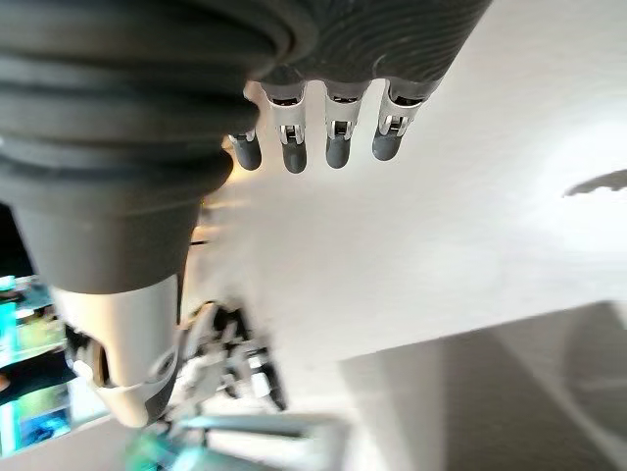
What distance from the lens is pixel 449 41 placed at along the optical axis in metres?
0.069

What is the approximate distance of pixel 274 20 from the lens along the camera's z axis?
0.165 feet

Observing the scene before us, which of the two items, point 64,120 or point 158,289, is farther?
point 158,289

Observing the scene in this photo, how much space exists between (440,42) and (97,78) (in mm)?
69

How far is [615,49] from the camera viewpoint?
0.159m

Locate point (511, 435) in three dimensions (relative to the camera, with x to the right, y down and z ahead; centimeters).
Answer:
(14.2, 12.3, 20.7)

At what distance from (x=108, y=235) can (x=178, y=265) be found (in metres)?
0.020

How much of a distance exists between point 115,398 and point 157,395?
1.6 centimetres

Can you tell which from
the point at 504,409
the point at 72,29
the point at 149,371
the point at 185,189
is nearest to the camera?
the point at 72,29

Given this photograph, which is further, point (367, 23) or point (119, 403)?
point (119, 403)

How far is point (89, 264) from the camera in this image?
0.215ft

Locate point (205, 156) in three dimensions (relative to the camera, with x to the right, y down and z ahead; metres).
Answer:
(-0.018, -0.018, 0.061)

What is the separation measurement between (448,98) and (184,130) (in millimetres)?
233

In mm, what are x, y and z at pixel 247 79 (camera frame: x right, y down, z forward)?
(-10, -32, 58)

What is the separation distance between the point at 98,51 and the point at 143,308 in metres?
0.059

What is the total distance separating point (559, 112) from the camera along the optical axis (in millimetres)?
179

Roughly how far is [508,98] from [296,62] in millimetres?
190

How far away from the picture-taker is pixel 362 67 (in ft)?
0.247

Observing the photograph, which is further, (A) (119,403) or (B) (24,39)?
(A) (119,403)

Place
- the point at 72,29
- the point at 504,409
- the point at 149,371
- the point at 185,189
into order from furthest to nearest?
1. the point at 504,409
2. the point at 149,371
3. the point at 185,189
4. the point at 72,29

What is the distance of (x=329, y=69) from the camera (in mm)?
76

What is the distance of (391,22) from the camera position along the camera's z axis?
6.2cm

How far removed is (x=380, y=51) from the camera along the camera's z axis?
7.0cm
